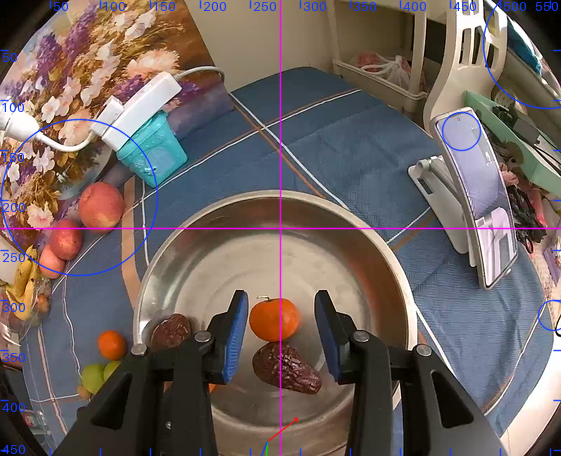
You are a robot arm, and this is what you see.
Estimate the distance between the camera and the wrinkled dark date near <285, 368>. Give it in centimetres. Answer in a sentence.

The camera is 13 centimetres from the wrinkled dark date near <285, 368>.

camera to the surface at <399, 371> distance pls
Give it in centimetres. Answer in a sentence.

I'd estimate 6 centimetres.

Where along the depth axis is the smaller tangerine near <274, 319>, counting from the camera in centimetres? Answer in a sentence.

It's 14 centimetres away.

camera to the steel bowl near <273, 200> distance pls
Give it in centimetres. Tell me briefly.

Approximately 18 centimetres.

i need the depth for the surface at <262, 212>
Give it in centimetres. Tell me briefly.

Around 19 centimetres.

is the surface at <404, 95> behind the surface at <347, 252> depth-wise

Yes

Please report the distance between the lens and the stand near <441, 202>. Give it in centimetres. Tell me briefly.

About 17 centimetres from the camera.

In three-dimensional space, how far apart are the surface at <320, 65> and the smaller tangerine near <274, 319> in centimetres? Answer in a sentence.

They're about 50 centimetres apart.

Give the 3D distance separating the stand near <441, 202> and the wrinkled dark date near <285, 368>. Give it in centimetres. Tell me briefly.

~21 centimetres

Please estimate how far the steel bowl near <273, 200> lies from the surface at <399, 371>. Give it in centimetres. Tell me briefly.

15 centimetres

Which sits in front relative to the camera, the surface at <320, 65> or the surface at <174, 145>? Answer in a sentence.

The surface at <174, 145> is closer.

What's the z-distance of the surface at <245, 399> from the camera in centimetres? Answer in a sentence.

That's 14 centimetres.

